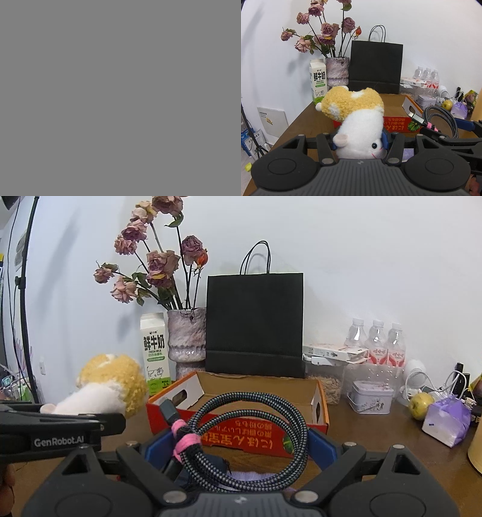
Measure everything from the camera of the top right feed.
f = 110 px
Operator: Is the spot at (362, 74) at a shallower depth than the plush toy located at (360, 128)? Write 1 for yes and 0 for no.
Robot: 0
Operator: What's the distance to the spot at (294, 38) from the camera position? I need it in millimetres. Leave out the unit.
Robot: 571
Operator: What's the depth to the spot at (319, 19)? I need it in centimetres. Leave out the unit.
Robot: 52.7
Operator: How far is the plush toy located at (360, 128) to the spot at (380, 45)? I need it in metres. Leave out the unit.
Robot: 0.487
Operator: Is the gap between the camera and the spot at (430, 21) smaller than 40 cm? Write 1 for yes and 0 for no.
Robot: 0
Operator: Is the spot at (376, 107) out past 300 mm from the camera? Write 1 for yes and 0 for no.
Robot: 0
